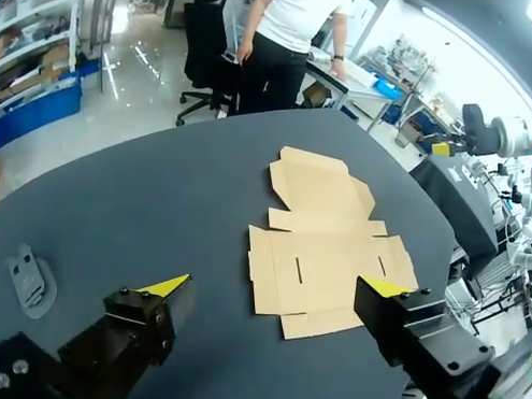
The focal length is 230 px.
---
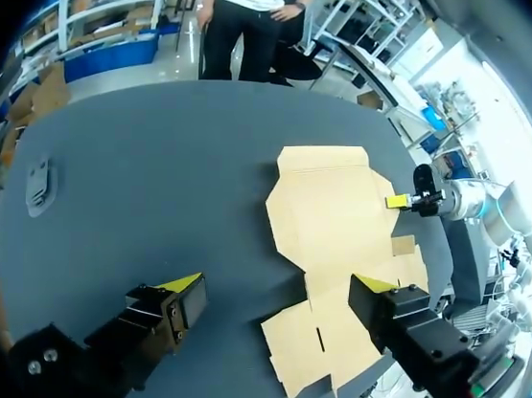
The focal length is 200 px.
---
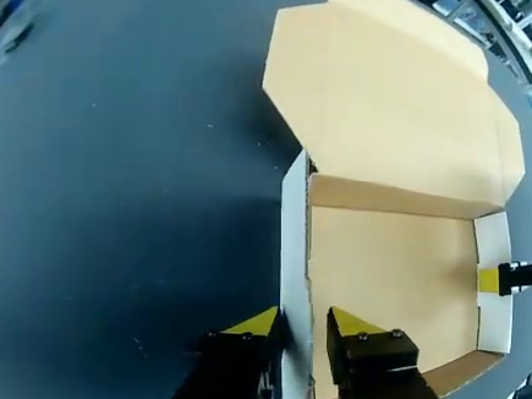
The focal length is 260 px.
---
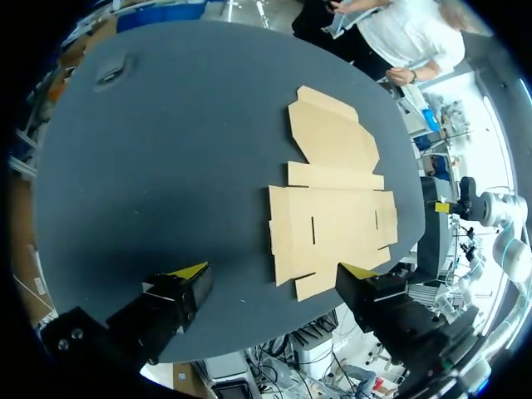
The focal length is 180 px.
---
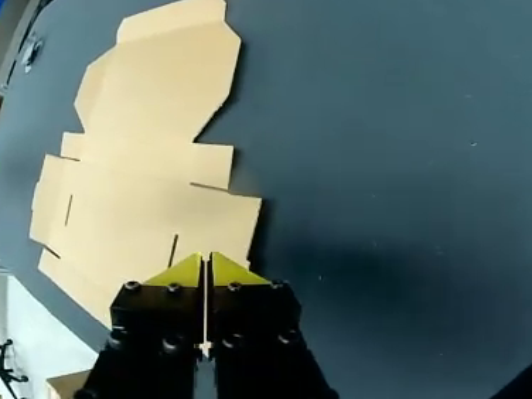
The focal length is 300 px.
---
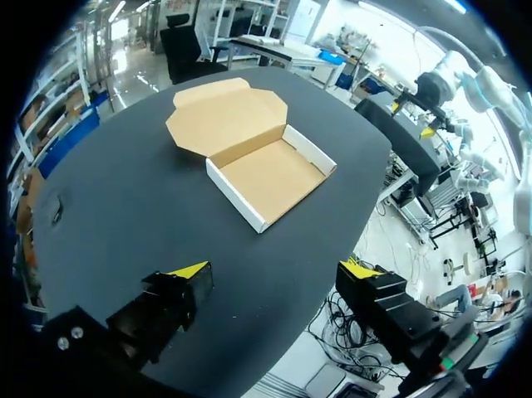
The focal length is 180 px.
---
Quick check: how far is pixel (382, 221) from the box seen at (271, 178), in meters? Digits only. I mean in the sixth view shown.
1.46
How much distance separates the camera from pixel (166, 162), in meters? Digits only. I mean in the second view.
0.27
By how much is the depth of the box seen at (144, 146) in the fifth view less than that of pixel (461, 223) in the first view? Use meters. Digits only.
0.61
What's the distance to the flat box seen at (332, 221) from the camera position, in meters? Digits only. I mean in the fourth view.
0.29
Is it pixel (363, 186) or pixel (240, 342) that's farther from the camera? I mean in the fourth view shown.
pixel (363, 186)
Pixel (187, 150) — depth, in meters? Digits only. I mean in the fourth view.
0.20
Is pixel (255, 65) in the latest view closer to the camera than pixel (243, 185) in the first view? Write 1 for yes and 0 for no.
0
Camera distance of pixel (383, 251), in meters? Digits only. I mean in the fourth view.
0.36
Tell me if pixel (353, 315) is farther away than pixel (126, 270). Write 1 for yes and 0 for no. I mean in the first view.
1
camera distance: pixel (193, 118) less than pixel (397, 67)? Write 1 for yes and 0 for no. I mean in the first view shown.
1
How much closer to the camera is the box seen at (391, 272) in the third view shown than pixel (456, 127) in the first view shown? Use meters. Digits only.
2.65
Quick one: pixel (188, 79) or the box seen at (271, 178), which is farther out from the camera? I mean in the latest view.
pixel (188, 79)
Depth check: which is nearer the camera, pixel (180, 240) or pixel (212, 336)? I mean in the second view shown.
pixel (212, 336)
